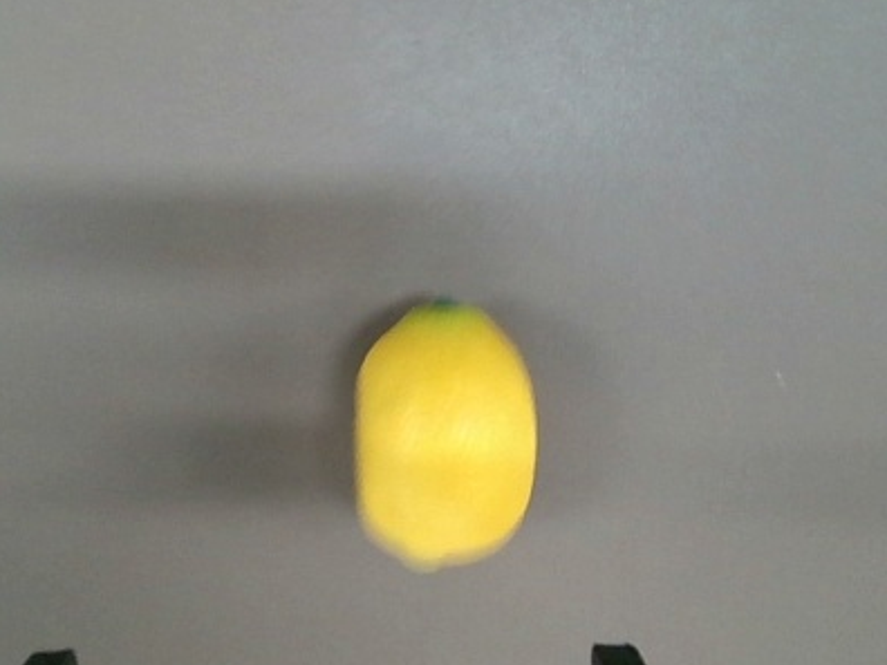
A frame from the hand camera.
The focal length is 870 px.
Need to know how long the lemon is before moving on.
0.087 meters
Estimate the lemon's real width, not how big it looks in the image.
0.058 meters
What depth would a depth sensor at the camera report for the lemon?
0.271 meters
